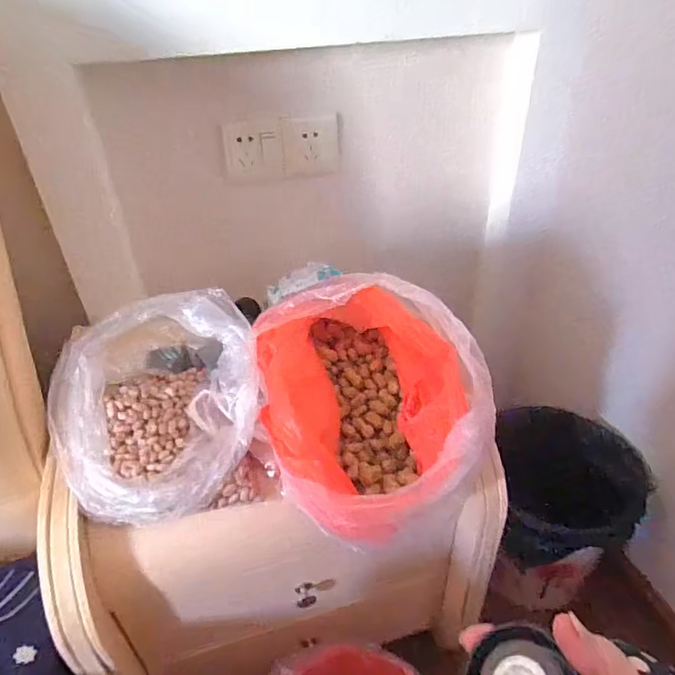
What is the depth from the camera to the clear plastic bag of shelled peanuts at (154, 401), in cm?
50.9
